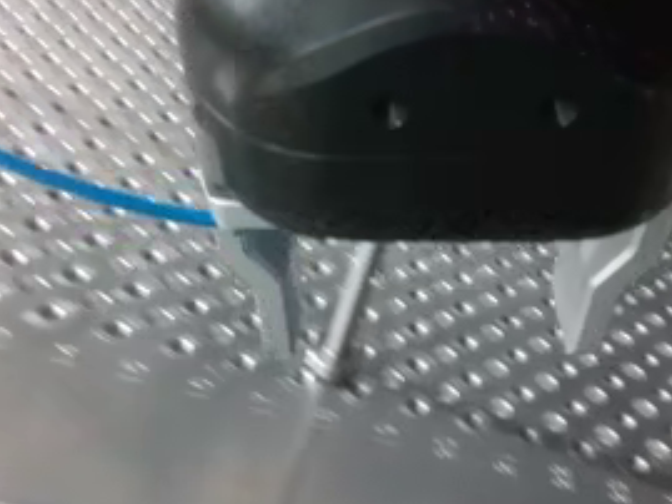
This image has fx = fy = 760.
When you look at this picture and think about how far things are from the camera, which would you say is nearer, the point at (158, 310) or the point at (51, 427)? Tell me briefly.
The point at (51, 427).
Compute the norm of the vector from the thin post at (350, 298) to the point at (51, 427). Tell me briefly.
Approximately 94 mm.
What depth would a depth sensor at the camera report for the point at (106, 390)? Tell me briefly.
Estimated at 227 mm.
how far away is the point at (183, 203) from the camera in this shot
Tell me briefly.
Around 310 mm.
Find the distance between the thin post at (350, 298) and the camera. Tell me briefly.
Around 239 mm.
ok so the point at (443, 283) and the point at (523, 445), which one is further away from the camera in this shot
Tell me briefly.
The point at (443, 283), I'd say.
